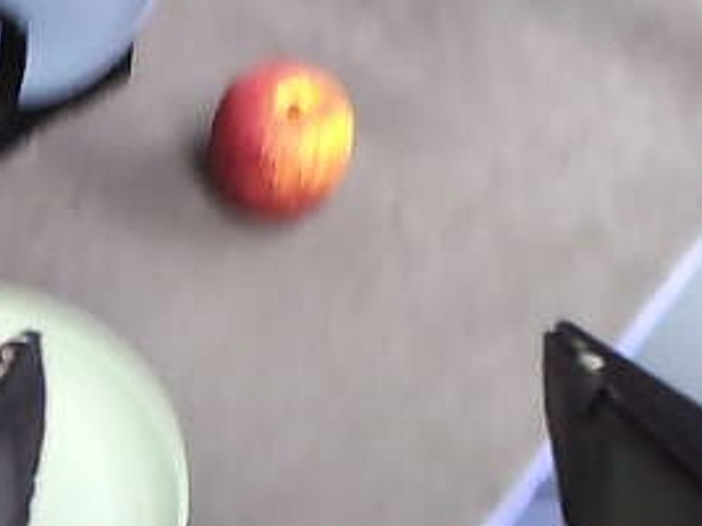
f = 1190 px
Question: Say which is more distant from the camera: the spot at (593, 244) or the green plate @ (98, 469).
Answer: the spot at (593, 244)

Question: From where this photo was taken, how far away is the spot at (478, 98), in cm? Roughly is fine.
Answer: ~70 cm

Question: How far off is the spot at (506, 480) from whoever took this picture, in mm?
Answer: ~545 mm

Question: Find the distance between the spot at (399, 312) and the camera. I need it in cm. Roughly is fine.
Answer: ~59 cm

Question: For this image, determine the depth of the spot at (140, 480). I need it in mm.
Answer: ~493 mm

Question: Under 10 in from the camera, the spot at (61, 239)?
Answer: no

